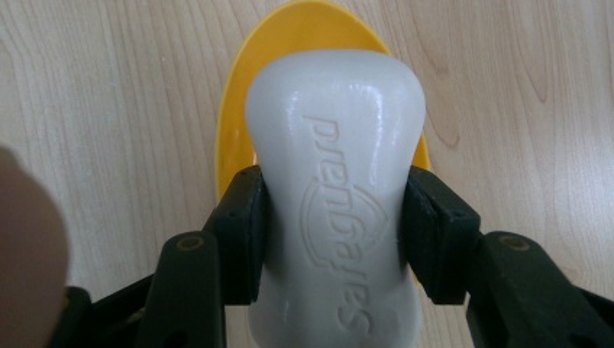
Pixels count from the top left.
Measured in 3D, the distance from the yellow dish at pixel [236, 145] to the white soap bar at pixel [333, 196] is 86 mm.
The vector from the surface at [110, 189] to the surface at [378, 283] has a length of 134 mm.
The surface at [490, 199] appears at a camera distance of 180 mm.
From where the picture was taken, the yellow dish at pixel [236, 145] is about 155 mm away.
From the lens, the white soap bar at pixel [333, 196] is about 82 mm away.
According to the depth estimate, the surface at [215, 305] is 52 mm from the camera.
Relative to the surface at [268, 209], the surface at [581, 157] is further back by 99 mm.
